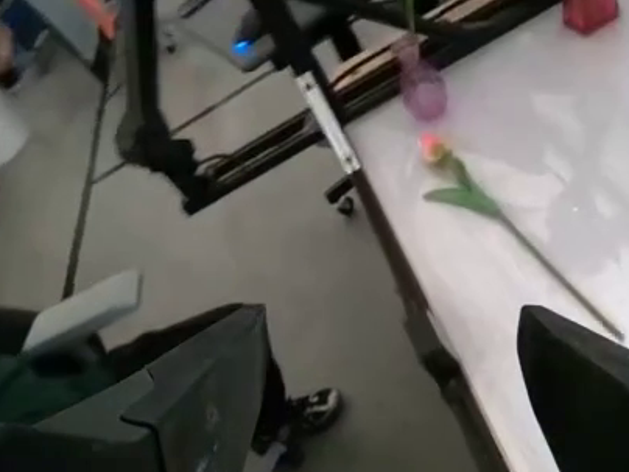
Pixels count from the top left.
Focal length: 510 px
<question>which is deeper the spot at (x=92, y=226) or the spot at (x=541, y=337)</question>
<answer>The spot at (x=92, y=226)</answer>
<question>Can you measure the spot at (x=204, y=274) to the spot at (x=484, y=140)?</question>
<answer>1.69 m</answer>
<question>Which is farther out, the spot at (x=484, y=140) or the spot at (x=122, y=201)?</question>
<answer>The spot at (x=122, y=201)</answer>
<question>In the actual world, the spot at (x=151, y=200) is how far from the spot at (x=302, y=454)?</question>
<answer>1.77 m</answer>
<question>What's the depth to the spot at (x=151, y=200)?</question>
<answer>2.75 m</answer>
